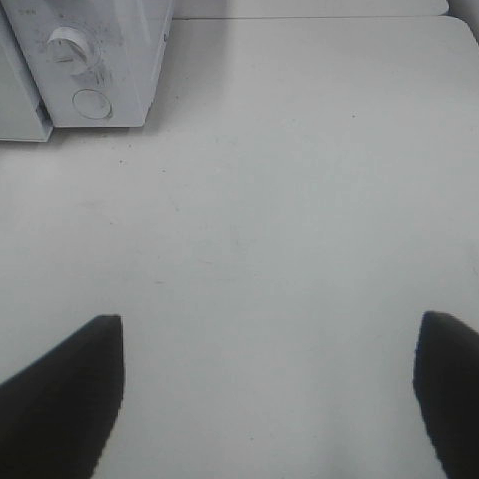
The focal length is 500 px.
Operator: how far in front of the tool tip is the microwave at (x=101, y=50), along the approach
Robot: about 37.6 centimetres
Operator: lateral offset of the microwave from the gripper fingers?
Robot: left 14.3 centimetres
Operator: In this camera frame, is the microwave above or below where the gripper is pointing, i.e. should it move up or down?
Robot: up
